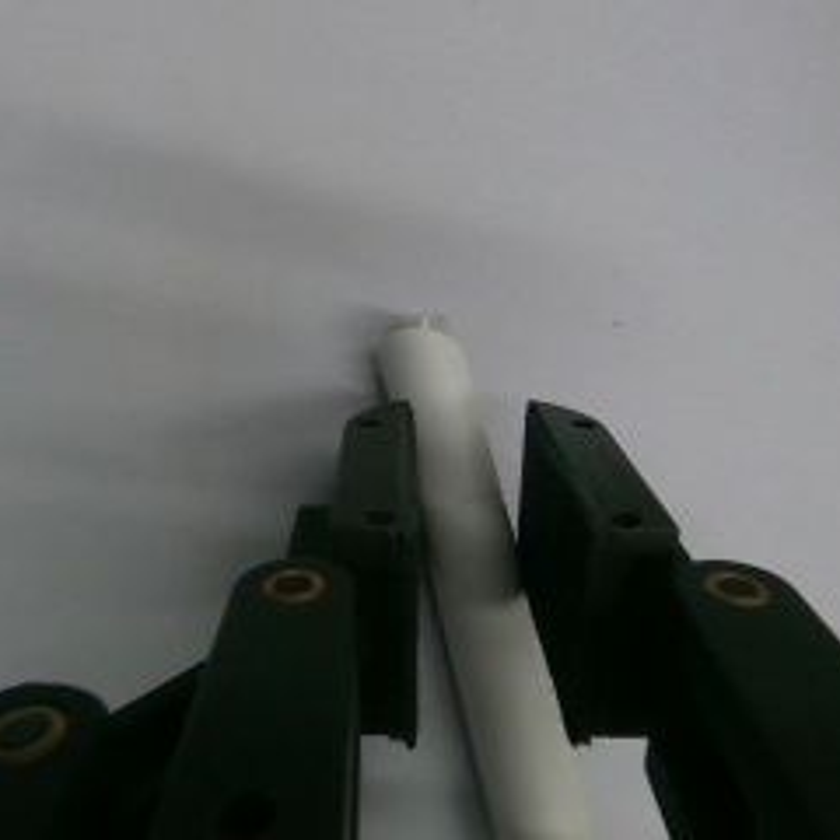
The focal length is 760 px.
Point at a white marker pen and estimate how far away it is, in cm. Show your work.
Location: (449, 411)
Edges: (435, 595), (516, 574)
Size in pixels = sqrt((516 - 435)^2 + (595 - 574)^2) = 84 px
Physical size ≈ 1.0 cm
Depth = focal length * physical size / size in pixels = 760 * 1.0 / 84 = 9.0 cm
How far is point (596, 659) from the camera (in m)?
0.077
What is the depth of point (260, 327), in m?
0.116
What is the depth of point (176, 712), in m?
0.065
